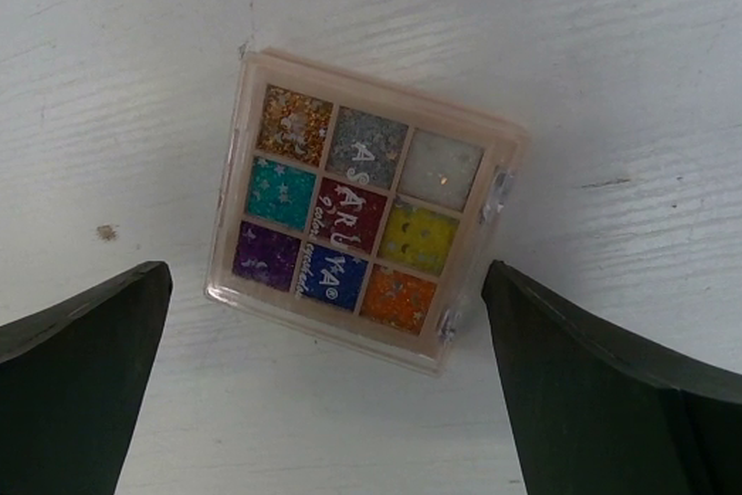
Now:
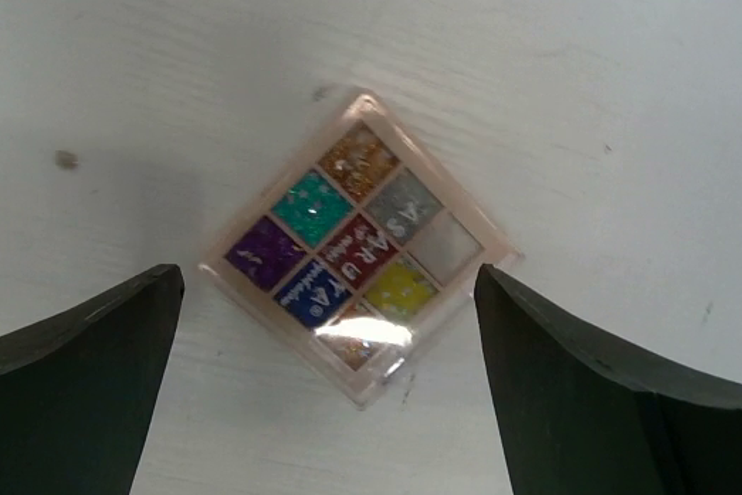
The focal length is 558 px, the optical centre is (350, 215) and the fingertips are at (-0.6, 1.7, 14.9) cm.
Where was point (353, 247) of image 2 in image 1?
[330, 215]
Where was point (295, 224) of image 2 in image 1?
[276, 216]
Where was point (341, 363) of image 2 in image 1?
[399, 334]
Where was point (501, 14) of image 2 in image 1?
out of view
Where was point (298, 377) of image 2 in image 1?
[363, 365]
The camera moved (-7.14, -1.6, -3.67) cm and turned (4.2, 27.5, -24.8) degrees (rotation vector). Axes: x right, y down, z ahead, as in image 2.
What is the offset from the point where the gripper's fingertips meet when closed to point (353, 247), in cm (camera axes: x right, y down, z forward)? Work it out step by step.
In image 1: (330, 215)
Lens distortion: small
Without the rotation = (330, 215) rotated by (-4.2, -27.5, 24.8) degrees = (36, 185)
Parallax in x = 36 - 353 = -317 px
Pixels from centre = 36 - 350 = -314 px
Depth = (focal length * move right - pixels from centre * move ahead) / parallax = (558 * (-7.14) - (-314) * (-3.67)) / (-317) = (-3984.12 - 1152.38) / (-317) = -5136.5 / (-317) = 16.2 cm
Right of the camera = (x - centre x) * depth / focal length = (353 - 350) * 16.2 / 558 = 0.1 cm
Down from the camera = (y - centre y) * depth / focal length = (247 - 215) * 16.2 / 558 = 0.9 cm
Offset = (right, down, depth) - fingertips = (0.1, 0.9, 16.2) - (-0.6, 1.7, 14.9) = (0.7, -0.8, 1.3) cm
If I closed now, would that point be between the fingertips? maybe
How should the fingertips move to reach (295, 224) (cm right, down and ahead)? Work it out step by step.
In image 1: (276, 216)
Lens distortion: small
Without the rotation = (276, 216) rotated by (-4.2, -27.5, 24.8) degrees = (-33, 157)
Parallax in x = -33 - 295 = -328 px
Pixels from centre = -33 - 350 = -383 px
Depth = (focal length * move right - pixels from centre * move ahead) / parallax = (558 * (-7.14) - (-383) * (-3.67)) / (-328) = (-3984.12 - 1405.61) / (-328) = -5389.73 / (-328) = 16.4 cm
Right of the camera = (x - centre x) * depth / focal length = (295 - 350) * 16.4 / 558 = -1.6 cm
Down from the camera = (y - centre y) * depth / focal length = (224 - 215) * 16.4 / 558 = 0.3 cm
Offset = (right, down, depth) - fingertips = (-1.6, 0.3, 16.4) - (-0.6, 1.7, 14.9) = (-1.0, -1.4, 1.5) cm
If I closed now, would that point be between the fingertips? no
